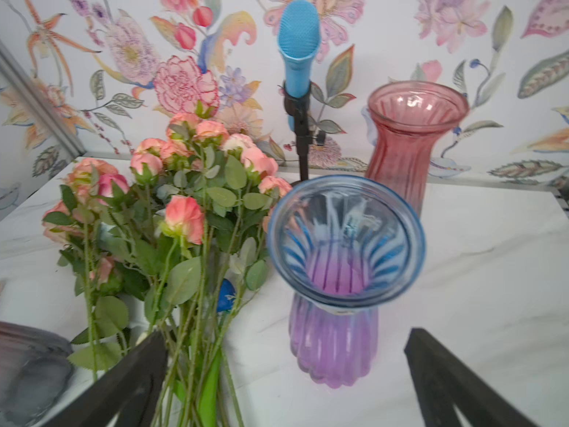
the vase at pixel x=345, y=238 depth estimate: 20.1 cm.
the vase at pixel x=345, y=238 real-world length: 17.7 cm.
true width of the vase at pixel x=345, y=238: 7.5 cm.
